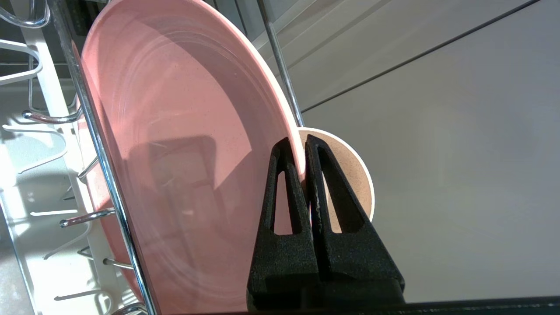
### The spot at (120, 126) — depth? I need it in cm. Answer in JSON.
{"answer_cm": 19.7}

### The spot at (141, 178) — depth? I need it in cm. Answer in JSON.
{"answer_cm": 20.0}

### The spot at (144, 182) — depth? I need it in cm. Answer in JSON.
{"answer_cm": 19.9}

### Estimate how far the spot at (141, 178) lies from the spot at (144, 182) in the physical scene. I need it in cm. Answer in JSON.
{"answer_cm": 0.4}

